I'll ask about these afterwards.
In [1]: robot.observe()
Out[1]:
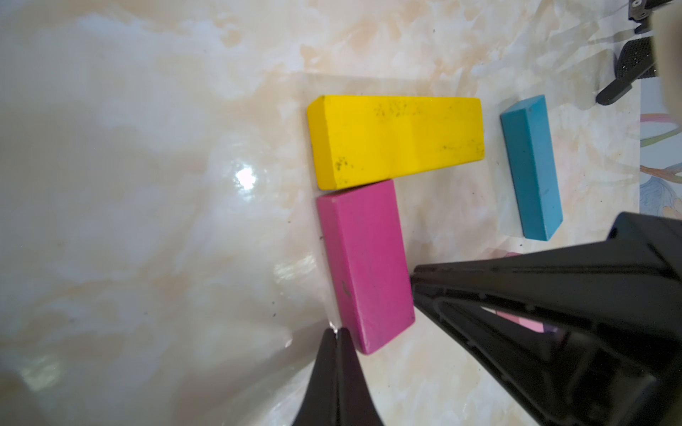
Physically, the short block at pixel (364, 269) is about 59 millimeters in length.
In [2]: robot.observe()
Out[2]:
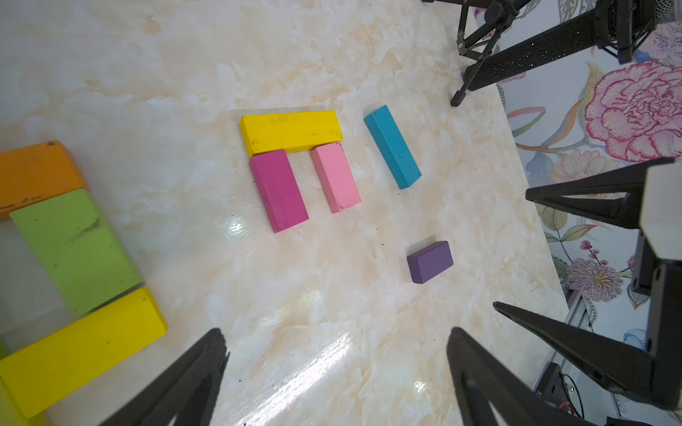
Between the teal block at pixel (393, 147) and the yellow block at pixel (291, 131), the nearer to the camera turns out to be the yellow block.
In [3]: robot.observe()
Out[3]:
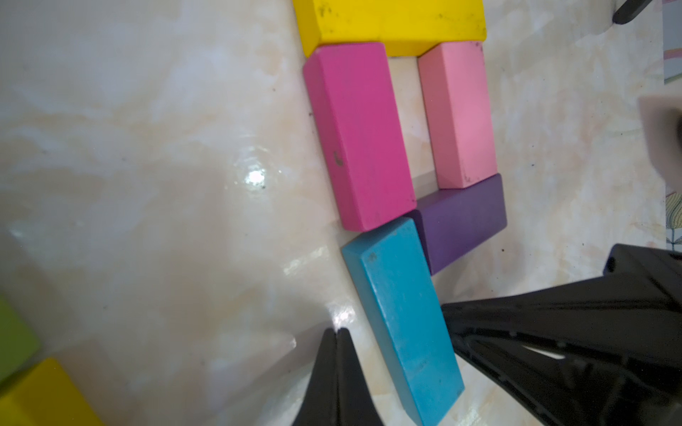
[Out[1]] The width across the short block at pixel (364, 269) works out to 31 millimeters.
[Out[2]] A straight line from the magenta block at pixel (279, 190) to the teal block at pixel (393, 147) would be 143 millimeters long.
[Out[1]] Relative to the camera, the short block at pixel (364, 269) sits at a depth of 88 millimeters.
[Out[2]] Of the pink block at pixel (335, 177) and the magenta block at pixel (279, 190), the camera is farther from the pink block.
